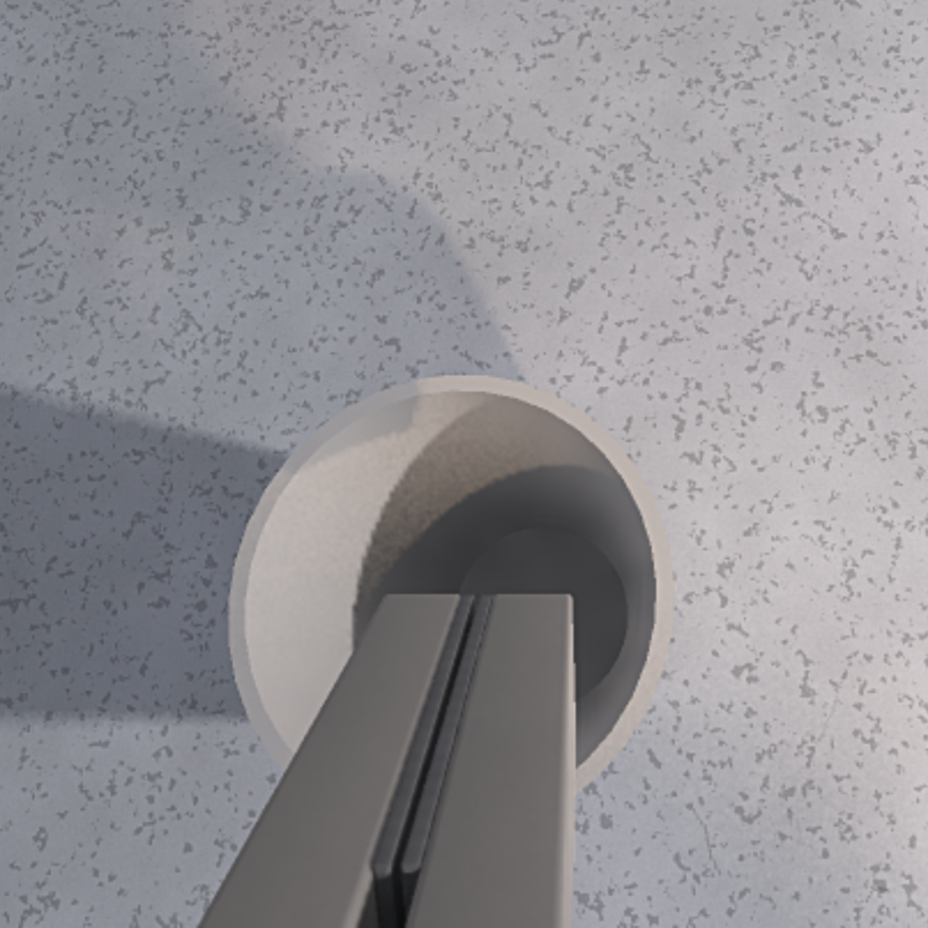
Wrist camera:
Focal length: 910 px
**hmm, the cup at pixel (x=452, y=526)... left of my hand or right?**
Left, I think.

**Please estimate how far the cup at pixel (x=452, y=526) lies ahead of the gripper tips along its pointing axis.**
11.6 centimetres.

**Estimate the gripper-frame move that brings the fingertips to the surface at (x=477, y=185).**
It's 3.1 centimetres left, 3.7 centimetres up and 20.7 centimetres forward.

